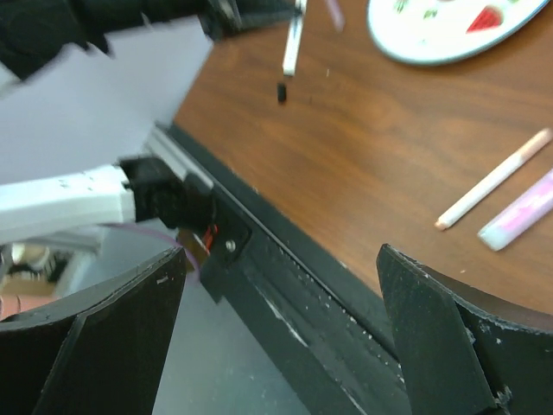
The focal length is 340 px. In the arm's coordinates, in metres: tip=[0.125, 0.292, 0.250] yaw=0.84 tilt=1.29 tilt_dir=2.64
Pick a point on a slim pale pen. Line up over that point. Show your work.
Slim pale pen: pixel (534, 144)
Where the gripper would land: (429, 295)
Error right in the picture ≈ 0.108 m
Error up in the picture ≈ 0.122 m
Picture right, in the arm's axes = (cos(yaw), sin(yaw)) = (cos(0.84), sin(0.84)) = (0.667, 0.745)
Picture up, in the arm's axes = (-sin(yaw), cos(yaw)) = (-0.745, 0.667)
Move = error right * picture right + error up * picture up = 0.108 * (0.667, 0.745) + 0.122 * (-0.745, 0.667) = (-0.019, 0.162) m
New position = tip + move = (0.125, 0.292) + (-0.019, 0.162) = (0.106, 0.454) m
Length of the move = sqrt((-0.019)^2 + 0.162^2) = 0.163 m
Lined up already (within 0.02 m)? 0.163 >= 0.02, so no
